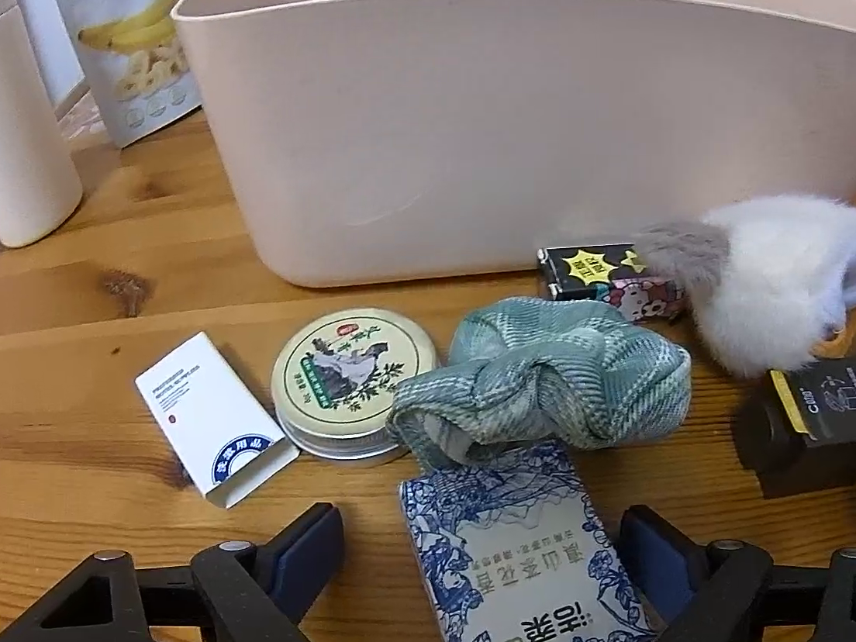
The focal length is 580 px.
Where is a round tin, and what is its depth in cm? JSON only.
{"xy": [353, 374], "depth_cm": 17.1}
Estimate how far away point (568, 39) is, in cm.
13.8
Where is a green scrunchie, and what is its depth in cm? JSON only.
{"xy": [540, 381], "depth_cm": 11.9}
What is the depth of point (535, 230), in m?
0.201
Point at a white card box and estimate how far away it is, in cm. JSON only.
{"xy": [212, 420], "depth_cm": 16.7}
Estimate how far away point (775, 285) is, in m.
0.143
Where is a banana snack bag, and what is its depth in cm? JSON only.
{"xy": [128, 18], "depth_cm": 26.9}
